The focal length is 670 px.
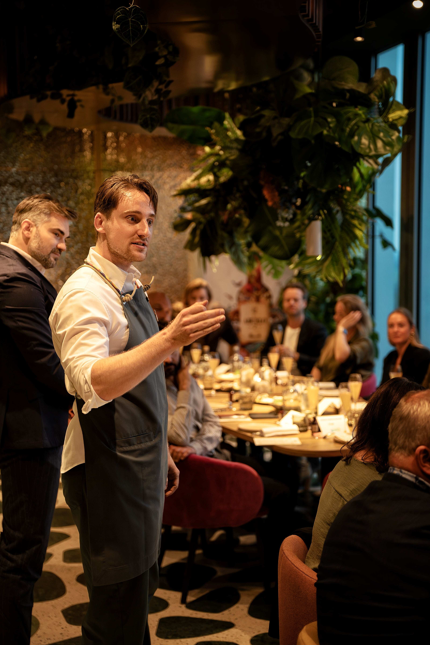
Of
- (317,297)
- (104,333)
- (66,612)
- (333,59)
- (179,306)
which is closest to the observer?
(104,333)

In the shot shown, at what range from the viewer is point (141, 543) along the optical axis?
1.93 meters

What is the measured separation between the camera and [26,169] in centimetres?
603

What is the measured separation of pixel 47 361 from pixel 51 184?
4175 mm

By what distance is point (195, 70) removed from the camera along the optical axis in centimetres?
457

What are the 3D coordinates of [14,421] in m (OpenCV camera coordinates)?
(-0.74, 0.37, 2.49)

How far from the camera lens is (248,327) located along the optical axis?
6362mm

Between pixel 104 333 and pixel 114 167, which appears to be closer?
pixel 104 333

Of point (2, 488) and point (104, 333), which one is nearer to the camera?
point (104, 333)

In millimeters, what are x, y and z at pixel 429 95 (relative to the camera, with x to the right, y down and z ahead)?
(2058, -2185, 6497)

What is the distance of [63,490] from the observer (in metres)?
1.86

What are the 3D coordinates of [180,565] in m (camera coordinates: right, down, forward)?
(-0.20, 1.36, 3.77)

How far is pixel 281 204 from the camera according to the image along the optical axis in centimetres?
507

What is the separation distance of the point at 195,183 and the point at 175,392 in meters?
2.96

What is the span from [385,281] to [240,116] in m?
2.81

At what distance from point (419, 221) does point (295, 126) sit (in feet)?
8.72

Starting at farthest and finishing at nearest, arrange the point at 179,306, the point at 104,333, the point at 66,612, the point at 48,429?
the point at 179,306 > the point at 66,612 > the point at 48,429 > the point at 104,333

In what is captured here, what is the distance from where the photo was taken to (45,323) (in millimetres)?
2519

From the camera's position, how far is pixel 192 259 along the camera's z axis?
7.82 meters

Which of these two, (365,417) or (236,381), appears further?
(236,381)

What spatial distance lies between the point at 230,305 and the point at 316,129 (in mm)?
4393

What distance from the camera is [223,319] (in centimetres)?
157

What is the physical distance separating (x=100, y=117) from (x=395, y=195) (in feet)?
10.4
